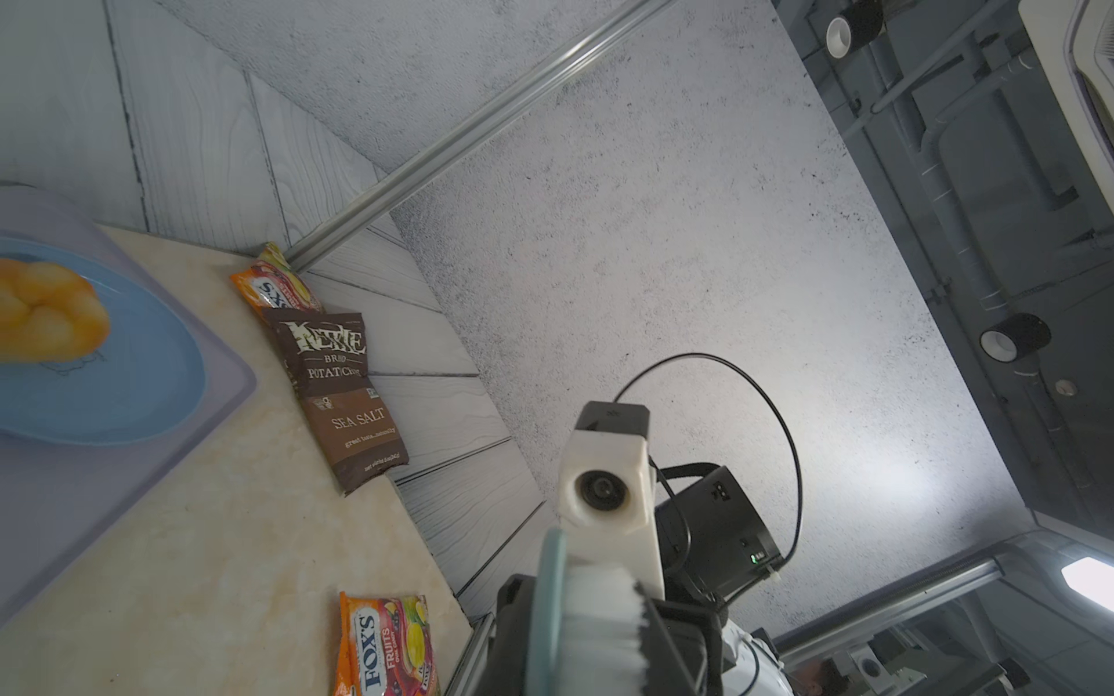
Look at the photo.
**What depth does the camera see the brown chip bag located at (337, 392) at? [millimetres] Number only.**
577

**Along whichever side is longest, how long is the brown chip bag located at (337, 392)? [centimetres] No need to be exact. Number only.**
26

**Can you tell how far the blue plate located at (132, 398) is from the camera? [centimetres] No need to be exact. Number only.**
37

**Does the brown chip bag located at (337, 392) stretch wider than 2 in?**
yep

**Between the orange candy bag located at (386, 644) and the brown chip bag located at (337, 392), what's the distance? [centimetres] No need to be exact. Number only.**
32

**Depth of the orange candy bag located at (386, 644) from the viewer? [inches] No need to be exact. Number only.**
18

